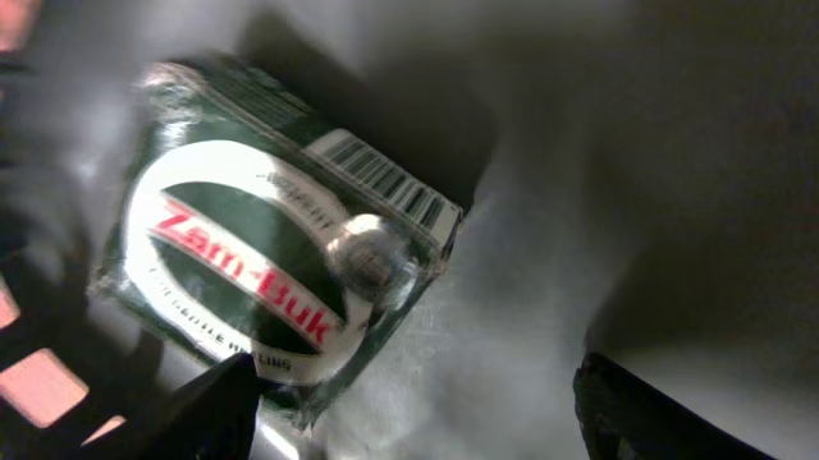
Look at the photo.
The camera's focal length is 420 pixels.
finger-to-Zam-Buk box located at (277, 276) gap ... 3.9 centimeters
